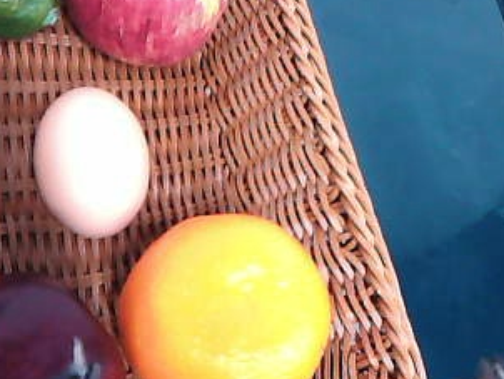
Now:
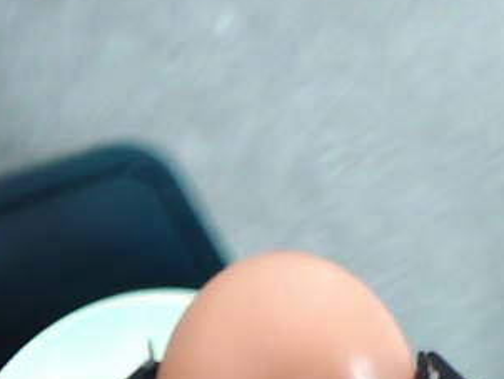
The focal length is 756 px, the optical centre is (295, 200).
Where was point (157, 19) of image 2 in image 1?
out of view
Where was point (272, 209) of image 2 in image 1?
out of view
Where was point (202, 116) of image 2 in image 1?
out of view
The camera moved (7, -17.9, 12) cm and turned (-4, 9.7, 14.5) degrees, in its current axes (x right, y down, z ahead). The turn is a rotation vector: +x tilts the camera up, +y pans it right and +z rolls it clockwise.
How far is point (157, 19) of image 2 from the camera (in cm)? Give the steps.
In image 1: out of view, so can't triangulate
Depth ≈ 41.3 cm
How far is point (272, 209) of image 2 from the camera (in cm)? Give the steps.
In image 1: out of view, so can't triangulate
Depth ≈ 39.0 cm
